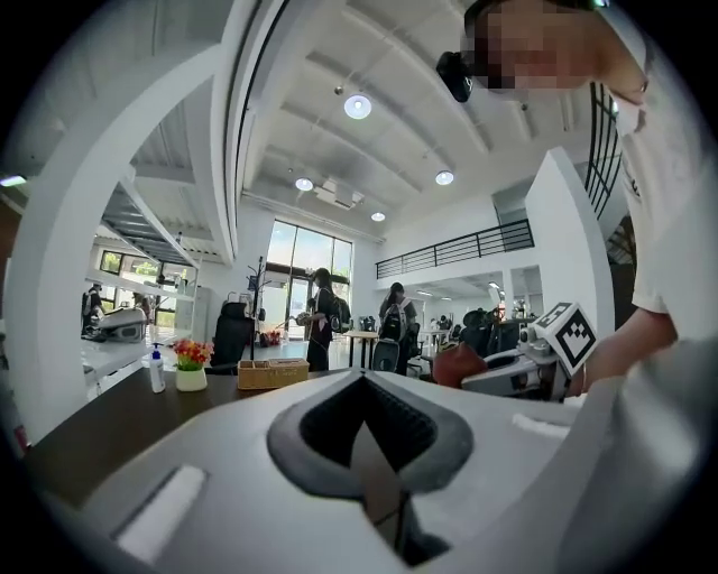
Is point (217, 241) nearer the camera than point (423, 167), or is it the reverse?
A: point (217, 241)
B: point (423, 167)
A
Given point (401, 154) and point (358, 261), return the one closer to the camera.
A: point (358, 261)
B: point (401, 154)
B
Which has the larger depth value, point (210, 295) or point (346, 279)?
A: point (346, 279)
B: point (210, 295)
A
need distance point (469, 177) to point (423, 167)
A: 0.48 m
B: 1.57 m
C: 0.72 m
D: 1.06 m
B
Estimate the distance from the camera to point (469, 177).
A: 2.96 m
B: 1.98 m
C: 4.41 m
C
